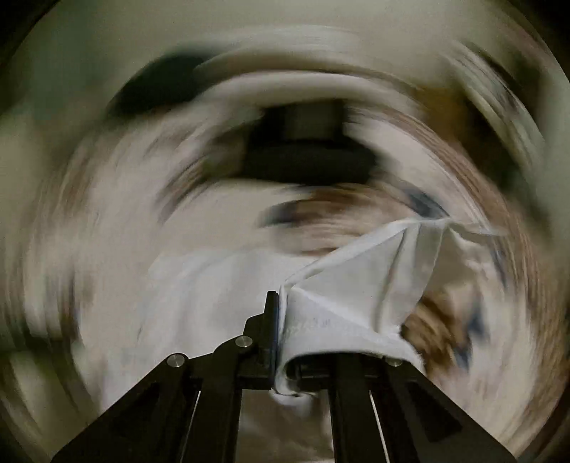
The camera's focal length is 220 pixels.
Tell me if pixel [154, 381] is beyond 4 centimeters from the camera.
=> Yes
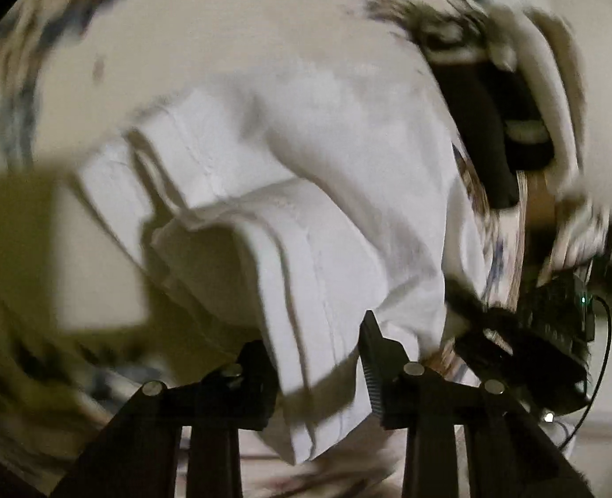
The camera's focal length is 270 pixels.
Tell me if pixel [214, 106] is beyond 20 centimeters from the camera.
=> No
